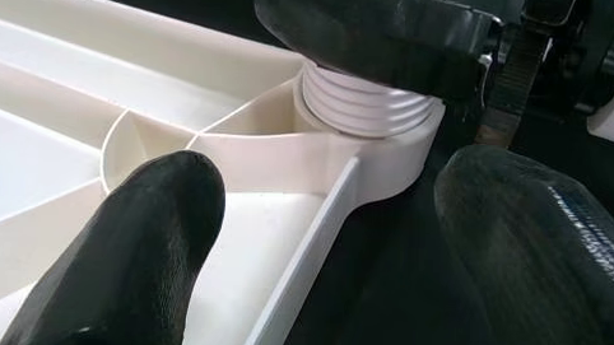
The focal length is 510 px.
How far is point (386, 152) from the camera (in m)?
0.162
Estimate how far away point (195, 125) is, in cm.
19.9
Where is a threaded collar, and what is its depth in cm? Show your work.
Pixel: (366, 103)
Edges: (303, 91), (419, 124)
Apparent size = sqrt((419 - 303)**2 + (124 - 91)**2) = 121 px
Physical size ~ 3.8 cm
Depth = focal length * physical size / apparent size = 510 * 3.8 / 121 = 16.0 cm
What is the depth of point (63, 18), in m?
0.230
